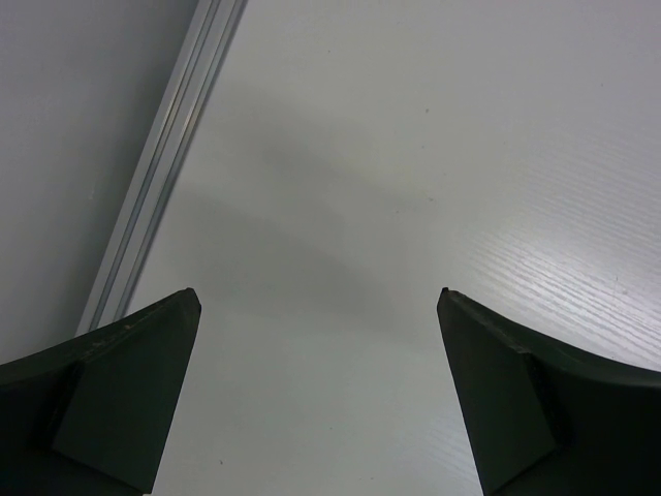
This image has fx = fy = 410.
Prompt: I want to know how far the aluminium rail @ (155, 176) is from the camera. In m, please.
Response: approx. 0.292 m

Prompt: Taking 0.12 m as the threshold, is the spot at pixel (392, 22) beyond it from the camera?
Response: yep

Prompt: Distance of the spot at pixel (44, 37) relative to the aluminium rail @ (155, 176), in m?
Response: approx. 0.112 m

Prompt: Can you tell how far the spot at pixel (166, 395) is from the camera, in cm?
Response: approx. 12.2 cm

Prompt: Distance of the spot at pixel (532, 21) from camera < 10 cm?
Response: nope

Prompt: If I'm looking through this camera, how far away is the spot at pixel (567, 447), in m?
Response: approx. 0.069 m

